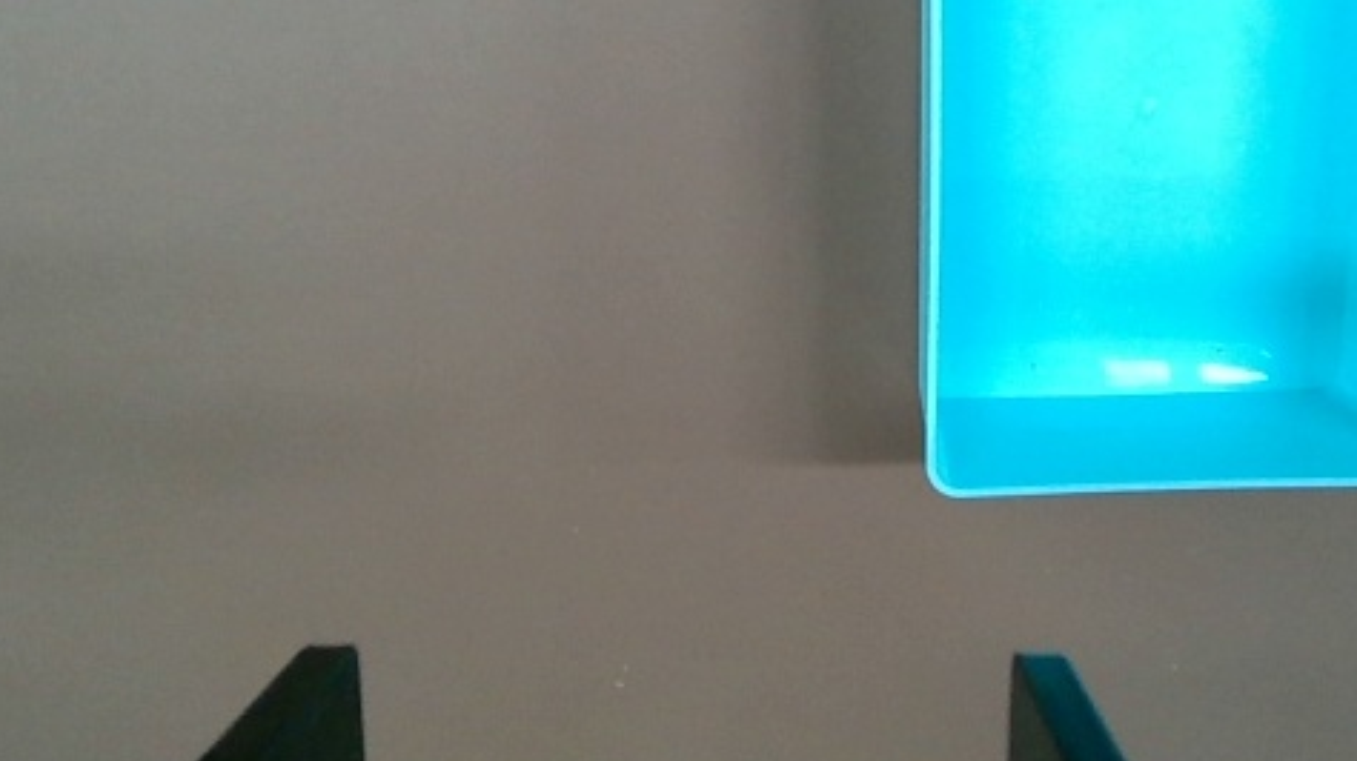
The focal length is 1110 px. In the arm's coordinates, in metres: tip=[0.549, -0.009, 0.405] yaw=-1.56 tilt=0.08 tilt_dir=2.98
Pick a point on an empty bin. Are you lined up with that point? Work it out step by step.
Empty bin: at (1215, 433)
Where the gripper would land: (750, 234)
Error right in the image ≈ 0.225 m
Error up in the image ≈ -0.091 m
Image right, in the arm's axes = (cos(yaw), sin(yaw)) = (cos(-1.56), sin(-1.56)) = (0.011, -1.000)
Image up, in the arm's axes = (-sin(yaw), cos(yaw)) = (1.000, 0.011)
Move = error right × image right + error up × image up = 0.225 × (0.011, -1.000) + (-0.091) × (1.000, 0.011) = (-0.089, -0.226) m
Target = tip + move = (0.549, -0.009) + (-0.089, -0.226) = (0.460, -0.235) m
Length of the move = √((-0.089)² + (-0.226)²) = 0.243 m
Lined up (within 0.02 m)? 0.243 ≥ 0.02, so no
